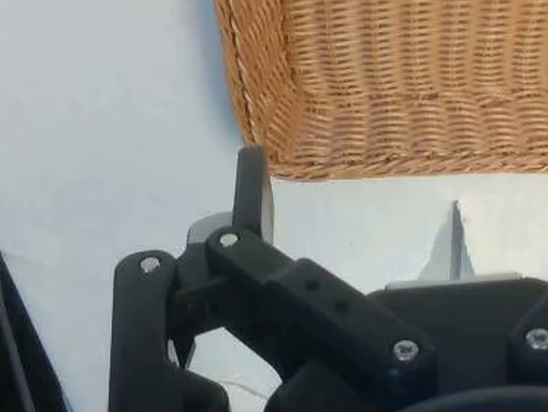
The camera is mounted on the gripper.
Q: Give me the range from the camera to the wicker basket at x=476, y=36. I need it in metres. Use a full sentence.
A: In this image, the depth of the wicker basket at x=476, y=36 is roughly 0.584 metres.
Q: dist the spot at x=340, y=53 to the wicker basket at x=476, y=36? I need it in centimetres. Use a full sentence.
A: The spot at x=340, y=53 and the wicker basket at x=476, y=36 sit about 8.9 centimetres from each other.
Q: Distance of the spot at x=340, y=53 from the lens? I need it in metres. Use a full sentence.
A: The distance from the camera to the spot at x=340, y=53 is 0.596 metres.
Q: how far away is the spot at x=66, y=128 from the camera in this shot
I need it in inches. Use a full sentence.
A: In camera coordinates, the spot at x=66, y=128 has a depth of 26.5 inches.
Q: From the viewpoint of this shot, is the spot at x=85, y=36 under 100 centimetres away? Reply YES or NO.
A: YES.
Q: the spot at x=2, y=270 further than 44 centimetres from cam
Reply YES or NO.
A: YES.
